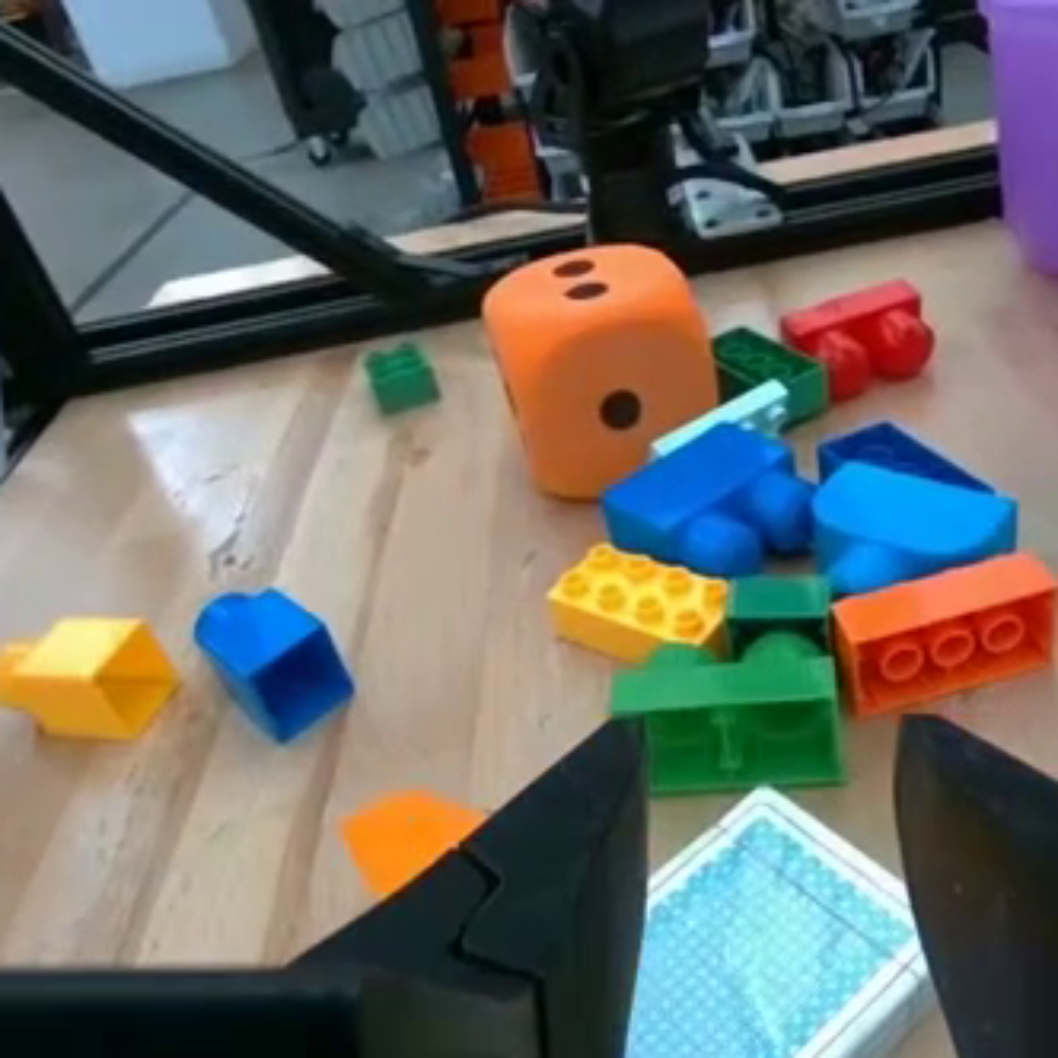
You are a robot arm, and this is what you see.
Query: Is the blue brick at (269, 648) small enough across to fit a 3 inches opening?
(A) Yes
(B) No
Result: A
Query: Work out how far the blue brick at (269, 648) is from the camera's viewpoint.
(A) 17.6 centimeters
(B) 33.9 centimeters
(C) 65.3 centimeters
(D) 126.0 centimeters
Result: B
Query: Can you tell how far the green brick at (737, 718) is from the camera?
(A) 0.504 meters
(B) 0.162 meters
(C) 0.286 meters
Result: C
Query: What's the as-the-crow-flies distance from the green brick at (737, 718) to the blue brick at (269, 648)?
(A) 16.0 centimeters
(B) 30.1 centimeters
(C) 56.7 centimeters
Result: A
